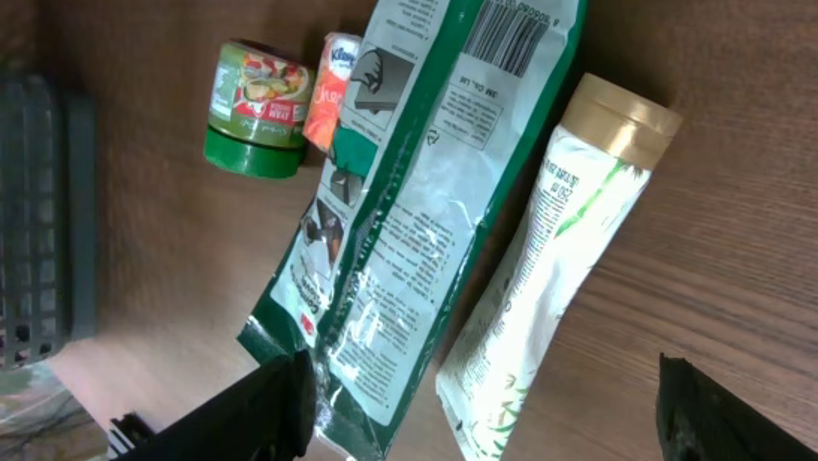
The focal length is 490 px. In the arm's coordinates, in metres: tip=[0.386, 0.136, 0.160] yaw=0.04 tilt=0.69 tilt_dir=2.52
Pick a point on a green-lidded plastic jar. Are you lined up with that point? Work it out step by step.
Green-lidded plastic jar: at (262, 90)
Where the gripper would land if lowered vertically: (662, 274)
Gap right in the picture ≈ -0.239 m
Gap up in the picture ≈ 0.107 m
Picture right, in the arm's axes = (cos(yaw), sin(yaw)) = (cos(0.04), sin(0.04)) = (0.999, 0.040)
Picture up, in the arm's axes = (-sin(yaw), cos(yaw)) = (-0.040, 0.999)
Move = gap right × picture right + gap up × picture up = -0.239 × (0.999, 0.040) + 0.107 × (-0.040, 0.999) = (-0.243, 0.097) m
Target = tip + move = (0.386, 0.136) + (-0.243, 0.097) = (0.143, 0.233) m
Distance to move = √((-0.243)² + 0.097²) = 0.262 m
Lined up (within 0.02 m)? 0.262 ≥ 0.02, so no
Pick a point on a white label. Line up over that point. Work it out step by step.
White label: at (588, 189)
Where the gripper would land if lowered vertically: (662, 274)
Gap right in the picture ≈ -0.019 m
Gap up in the picture ≈ 0.041 m
Picture right, in the arm's axes = (cos(yaw), sin(yaw)) = (cos(0.04), sin(0.04)) = (0.999, 0.040)
Picture up, in the arm's axes = (-sin(yaw), cos(yaw)) = (-0.040, 0.999)
Move = gap right × picture right + gap up × picture up = -0.019 × (0.999, 0.040) + 0.041 × (-0.040, 0.999) = (-0.021, 0.040) m
Target = tip + move = (0.386, 0.136) + (-0.021, 0.040) = (0.365, 0.176) m
Distance to move = √((-0.021)² + 0.040²) = 0.045 m
Lined up already (within 0.02 m)? 0.045 ≥ 0.02, so no
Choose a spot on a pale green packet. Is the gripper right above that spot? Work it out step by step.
Pale green packet: at (471, 36)
Where the gripper would land if lowered vertically: (662, 274)
Gap right in the picture ≈ -0.078 m
Gap up in the picture ≈ 0.114 m
Picture right, in the arm's axes = (cos(yaw), sin(yaw)) = (cos(0.04), sin(0.04)) = (0.999, 0.040)
Picture up, in the arm's axes = (-sin(yaw), cos(yaw)) = (-0.040, 0.999)
Move = gap right × picture right + gap up × picture up = -0.078 × (0.999, 0.040) + 0.114 × (-0.040, 0.999) = (-0.082, 0.111) m
Target = tip + move = (0.386, 0.136) + (-0.082, 0.111) = (0.304, 0.247) m
Distance to move = √((-0.082)² + 0.111²) = 0.138 m
Lined up (within 0.02 m)? 0.138 ≥ 0.02, so no
